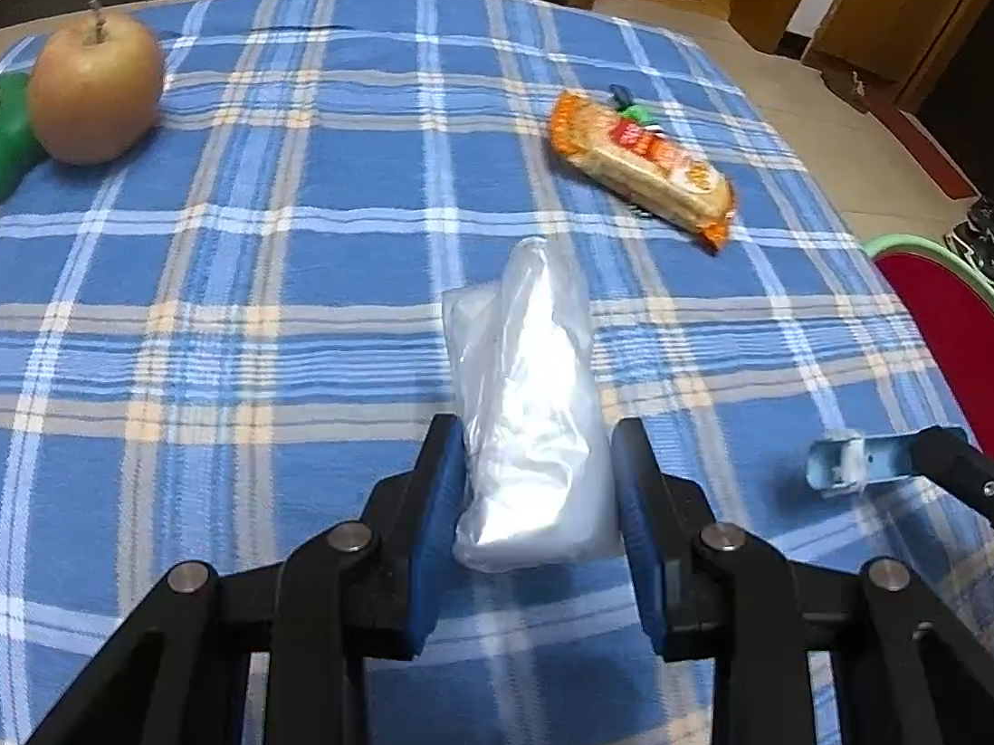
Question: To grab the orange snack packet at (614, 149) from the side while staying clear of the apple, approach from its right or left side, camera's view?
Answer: Right

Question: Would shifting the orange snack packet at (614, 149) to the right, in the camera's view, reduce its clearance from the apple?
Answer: No

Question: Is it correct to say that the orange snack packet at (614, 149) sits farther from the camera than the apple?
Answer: Yes

